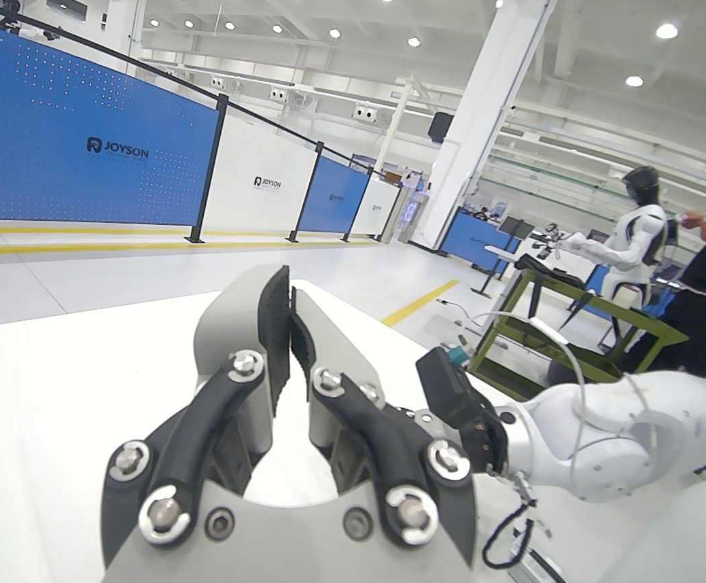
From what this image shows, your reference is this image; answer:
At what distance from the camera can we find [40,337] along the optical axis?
0.341 meters

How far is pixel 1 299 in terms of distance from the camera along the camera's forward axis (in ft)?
3.557

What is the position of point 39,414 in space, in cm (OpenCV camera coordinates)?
(-29.9, 11.9, 25.7)

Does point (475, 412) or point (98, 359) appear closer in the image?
point (475, 412)

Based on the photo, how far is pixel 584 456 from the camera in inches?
11.94

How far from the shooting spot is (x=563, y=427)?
1.059ft

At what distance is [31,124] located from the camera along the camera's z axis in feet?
4.433

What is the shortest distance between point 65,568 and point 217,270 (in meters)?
2.186

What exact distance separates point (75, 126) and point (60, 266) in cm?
80.2

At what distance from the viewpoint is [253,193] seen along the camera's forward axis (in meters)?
3.012

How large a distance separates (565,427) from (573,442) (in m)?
0.014

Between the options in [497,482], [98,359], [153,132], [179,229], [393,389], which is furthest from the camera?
[179,229]

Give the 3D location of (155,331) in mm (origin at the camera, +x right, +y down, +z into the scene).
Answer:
(-291, 60, 440)

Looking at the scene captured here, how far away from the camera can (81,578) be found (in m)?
0.172

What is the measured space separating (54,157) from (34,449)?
6.765 ft

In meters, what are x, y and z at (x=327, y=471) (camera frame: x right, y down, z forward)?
(-0.026, 0.197, 0.349)

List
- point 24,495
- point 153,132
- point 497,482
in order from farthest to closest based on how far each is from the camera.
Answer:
1. point 153,132
2. point 497,482
3. point 24,495

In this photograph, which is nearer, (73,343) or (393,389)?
(73,343)

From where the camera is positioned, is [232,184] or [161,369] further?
[232,184]

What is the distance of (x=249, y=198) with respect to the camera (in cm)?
298.9

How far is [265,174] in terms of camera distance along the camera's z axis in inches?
119.50

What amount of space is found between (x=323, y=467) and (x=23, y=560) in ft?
0.867

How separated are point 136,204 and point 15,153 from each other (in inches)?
29.28
